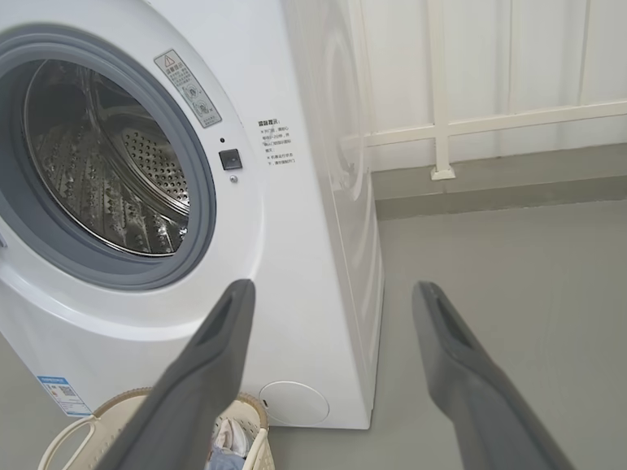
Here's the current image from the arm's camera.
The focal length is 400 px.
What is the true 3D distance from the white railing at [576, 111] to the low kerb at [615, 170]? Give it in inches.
7.9 inches
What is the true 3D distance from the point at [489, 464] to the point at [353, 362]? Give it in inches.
19.6 inches
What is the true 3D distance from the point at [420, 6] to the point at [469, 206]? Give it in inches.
22.7 inches
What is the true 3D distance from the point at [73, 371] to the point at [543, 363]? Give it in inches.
32.0 inches
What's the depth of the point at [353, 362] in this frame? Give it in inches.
21.3 inches
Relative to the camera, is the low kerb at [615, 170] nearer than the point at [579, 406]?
no
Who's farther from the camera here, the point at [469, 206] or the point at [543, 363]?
the point at [469, 206]
